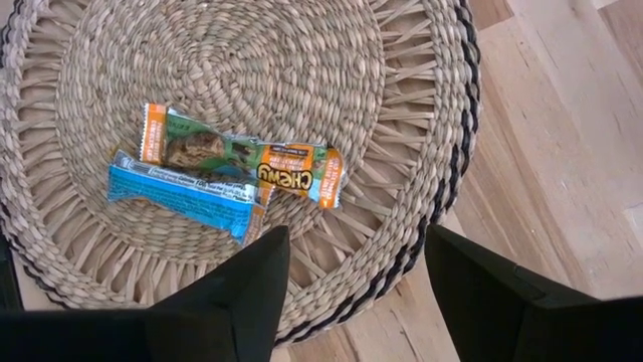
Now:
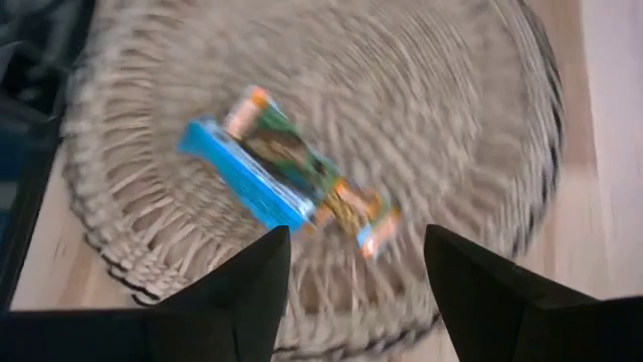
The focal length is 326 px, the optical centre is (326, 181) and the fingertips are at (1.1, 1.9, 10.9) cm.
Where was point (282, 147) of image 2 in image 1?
[198, 148]
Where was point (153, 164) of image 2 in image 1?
[101, 225]
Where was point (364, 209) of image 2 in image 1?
[300, 166]
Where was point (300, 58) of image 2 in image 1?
[181, 55]
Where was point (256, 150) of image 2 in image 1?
[178, 163]
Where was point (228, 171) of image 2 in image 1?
[161, 196]
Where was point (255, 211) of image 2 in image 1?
[203, 220]
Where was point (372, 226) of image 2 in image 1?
[317, 177]
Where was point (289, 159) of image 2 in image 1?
[209, 155]
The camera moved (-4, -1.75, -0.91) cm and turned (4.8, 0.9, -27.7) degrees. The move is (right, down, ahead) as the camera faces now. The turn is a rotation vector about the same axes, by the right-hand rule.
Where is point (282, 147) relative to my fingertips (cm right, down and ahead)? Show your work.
In image 1: (198, 148)
Lens distortion: small
Corrected for the turn = (198, 148) rotated by (-4.8, -0.9, 27.7) degrees = (217, 118)
Shift in x = 217 - 282 = -65 px
Pixels from centre = 217 - 326 = -109 px
Depth = (focal length * move right - pixels from centre * move ahead) / shift = (326 * (-4) - (-109) * (-0.91)) / (-65) = (-1304 - 99.19) / (-65) = -1403.19 / (-65) = 21.6 cm
Right of the camera = (x - centre x) * depth / focal length = (282 - 326) * 21.6 / 326 = -2.9 cm
Down from the camera = (y - centre y) * depth / focal length = (147 - 181) * 21.6 / 326 = -2.3 cm
Offset = (right, down, depth) - fingertips = (-2.9, -2.3, 21.6) - (1.1, 1.9, 10.9) = (-4.0, -4.2, 10.7) cm
Would the fingertips close on that exact spot? no
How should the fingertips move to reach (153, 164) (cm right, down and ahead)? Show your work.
In image 1: (101, 225)
Lens distortion: small
Corrected for the turn = (101, 225) rotated by (-4.8, -0.9, 27.7) degrees = (92, 140)
Shift in x = 92 - 153 = -61 px
Pixels from centre = 92 - 326 = -234 px
Depth = (focal length * move right - pixels from centre * move ahead) / shift = (326 * (-4) - (-234) * (-0.91)) / (-61) = (-1304 - 212.94) / (-61) = -1516.94 / (-61) = 24.9 cm
Right of the camera = (x - centre x) * depth / focal length = (153 - 326) * 24.9 / 326 = -13.2 cm
Down from the camera = (y - centre y) * depth / focal length = (164 - 181) * 24.9 / 326 = -1.3 cm
Offset = (right, down, depth) - fingertips = (-13.2, -1.3, 24.9) - (1.1, 1.9, 10.9) = (-14.3, -3.2, 14.0) cm
Would the fingertips close on that exact spot? no
